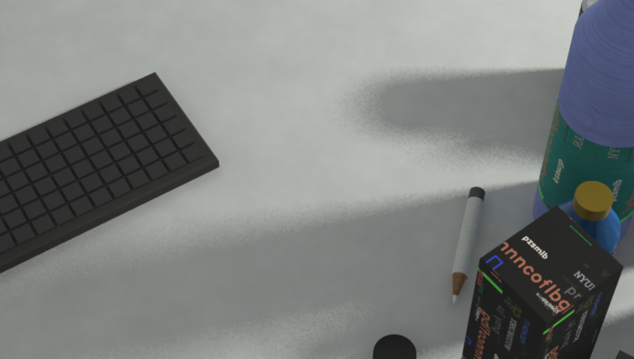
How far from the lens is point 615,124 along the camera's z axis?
924 mm

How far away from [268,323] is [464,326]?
169 millimetres

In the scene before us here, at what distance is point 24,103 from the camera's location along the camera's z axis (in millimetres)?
1181

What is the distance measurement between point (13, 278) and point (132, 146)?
0.544 ft

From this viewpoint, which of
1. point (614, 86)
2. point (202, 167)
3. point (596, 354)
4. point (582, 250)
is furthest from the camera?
point (202, 167)

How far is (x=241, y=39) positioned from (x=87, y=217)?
0.264 m

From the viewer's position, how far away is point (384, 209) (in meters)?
1.101

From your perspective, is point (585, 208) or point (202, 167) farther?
point (202, 167)

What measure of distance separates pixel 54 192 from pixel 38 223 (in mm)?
35

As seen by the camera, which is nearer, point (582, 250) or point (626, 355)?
point (582, 250)

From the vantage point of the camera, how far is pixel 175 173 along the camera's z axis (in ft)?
3.645

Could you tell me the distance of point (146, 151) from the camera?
1.123 meters

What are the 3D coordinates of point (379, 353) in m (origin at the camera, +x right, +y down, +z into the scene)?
(0.052, 0.145, 0.998)

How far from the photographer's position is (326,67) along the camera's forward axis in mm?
1205

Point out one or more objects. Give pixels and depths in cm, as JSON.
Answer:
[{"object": "marker", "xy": [467, 239], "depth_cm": 106.4}]

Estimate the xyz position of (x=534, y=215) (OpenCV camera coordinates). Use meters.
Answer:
(0.197, 0.032, 1.091)

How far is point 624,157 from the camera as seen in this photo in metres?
0.956

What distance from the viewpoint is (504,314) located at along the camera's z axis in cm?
83.0
